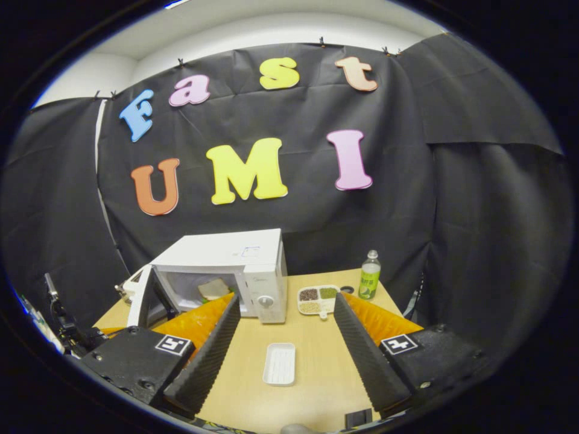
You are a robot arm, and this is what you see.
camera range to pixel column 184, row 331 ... 0.078 m
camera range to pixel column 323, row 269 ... 0.930 m
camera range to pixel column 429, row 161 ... 0.717 m
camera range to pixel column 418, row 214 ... 0.789 m
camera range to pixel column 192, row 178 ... 0.839 m
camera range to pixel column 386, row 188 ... 0.797 m
